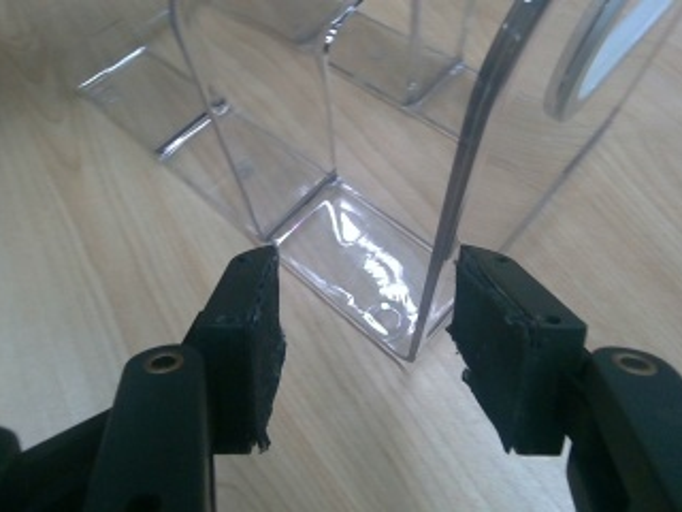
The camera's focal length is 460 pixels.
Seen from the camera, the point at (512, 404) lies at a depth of 3.0 in.
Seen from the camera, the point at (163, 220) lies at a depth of 8.5 in.
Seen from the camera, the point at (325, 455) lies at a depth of 6.4 in.
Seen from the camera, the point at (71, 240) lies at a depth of 8.4 in.
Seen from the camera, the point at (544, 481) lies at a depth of 6.1 in.
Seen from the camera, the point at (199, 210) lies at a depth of 8.5 in.
